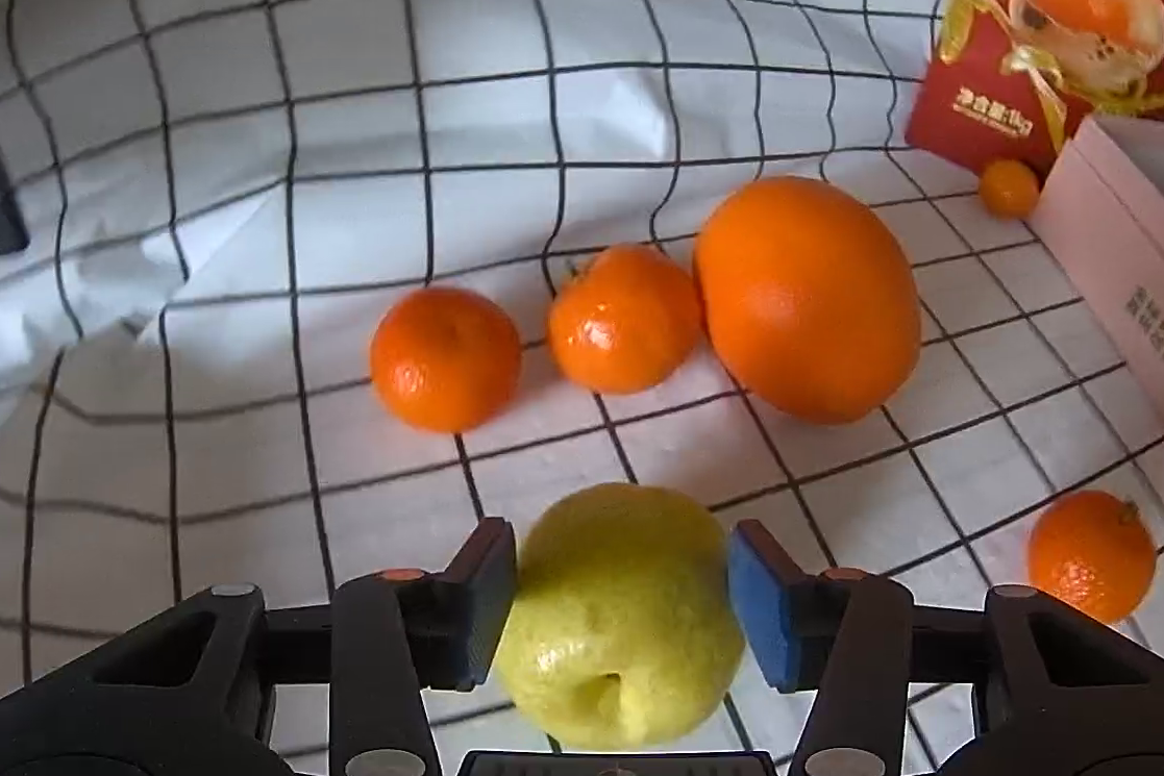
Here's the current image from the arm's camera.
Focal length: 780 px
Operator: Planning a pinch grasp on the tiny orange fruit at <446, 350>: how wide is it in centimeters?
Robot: around 4.6 cm
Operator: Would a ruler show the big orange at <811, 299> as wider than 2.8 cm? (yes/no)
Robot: yes
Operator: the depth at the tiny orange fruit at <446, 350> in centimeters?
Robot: around 22.1 cm
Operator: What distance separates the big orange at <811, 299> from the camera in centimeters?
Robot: around 21.6 cm
